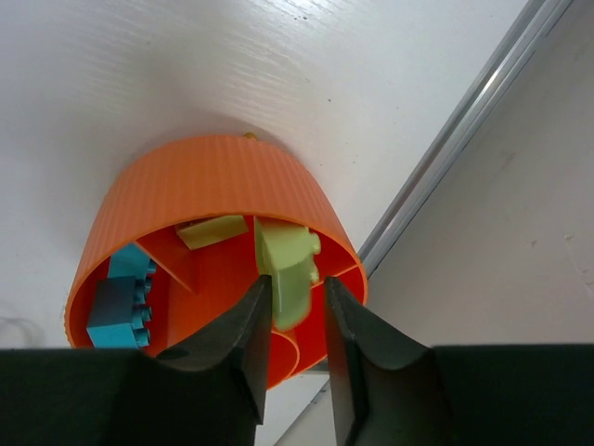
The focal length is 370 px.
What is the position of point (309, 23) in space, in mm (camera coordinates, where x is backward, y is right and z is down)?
(-192, 3, -108)

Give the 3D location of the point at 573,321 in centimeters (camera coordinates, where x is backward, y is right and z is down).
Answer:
(-22.6, 16.9, 5.9)

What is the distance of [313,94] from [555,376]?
0.208 metres

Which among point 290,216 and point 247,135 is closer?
point 290,216

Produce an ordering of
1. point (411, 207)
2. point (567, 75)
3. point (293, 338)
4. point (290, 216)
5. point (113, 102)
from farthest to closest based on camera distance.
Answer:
point (411, 207) → point (567, 75) → point (113, 102) → point (293, 338) → point (290, 216)

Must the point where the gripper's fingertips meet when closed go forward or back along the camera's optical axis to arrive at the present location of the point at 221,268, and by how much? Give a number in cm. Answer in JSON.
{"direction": "forward", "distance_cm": 2.7}

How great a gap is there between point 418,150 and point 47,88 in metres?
0.227

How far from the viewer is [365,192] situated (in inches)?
10.89

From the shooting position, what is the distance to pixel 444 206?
0.335 meters

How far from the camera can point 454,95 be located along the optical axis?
24.1 centimetres

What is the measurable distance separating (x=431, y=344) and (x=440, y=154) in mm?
165

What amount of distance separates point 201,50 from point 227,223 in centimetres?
9.3

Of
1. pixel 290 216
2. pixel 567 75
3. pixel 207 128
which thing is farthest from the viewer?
pixel 567 75

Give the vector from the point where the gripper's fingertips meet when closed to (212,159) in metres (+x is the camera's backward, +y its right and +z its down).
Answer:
(-0.023, -0.040, -0.054)

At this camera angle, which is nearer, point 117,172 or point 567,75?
point 117,172

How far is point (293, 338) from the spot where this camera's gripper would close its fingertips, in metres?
0.038

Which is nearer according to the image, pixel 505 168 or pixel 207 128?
pixel 207 128

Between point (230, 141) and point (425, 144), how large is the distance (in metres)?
0.145

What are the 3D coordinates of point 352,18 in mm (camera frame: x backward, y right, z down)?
(-195, 26, -113)

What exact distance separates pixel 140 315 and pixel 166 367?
0.526 feet

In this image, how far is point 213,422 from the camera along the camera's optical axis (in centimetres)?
5.8

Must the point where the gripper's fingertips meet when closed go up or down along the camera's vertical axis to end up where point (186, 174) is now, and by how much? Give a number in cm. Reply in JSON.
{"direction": "up", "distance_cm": 4.5}

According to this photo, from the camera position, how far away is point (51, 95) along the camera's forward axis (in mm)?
185

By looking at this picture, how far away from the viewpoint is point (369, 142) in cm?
24.9

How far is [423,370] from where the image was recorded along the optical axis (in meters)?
0.039

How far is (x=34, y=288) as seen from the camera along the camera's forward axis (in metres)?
0.259

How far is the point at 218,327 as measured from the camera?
0.089 meters
